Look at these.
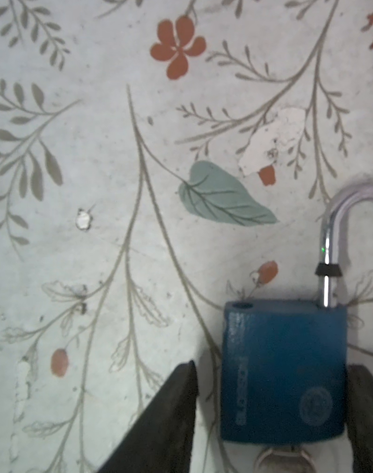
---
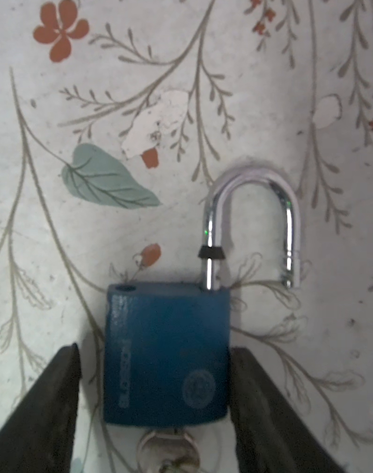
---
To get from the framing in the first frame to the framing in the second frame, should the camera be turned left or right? right
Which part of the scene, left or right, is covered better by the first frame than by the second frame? left
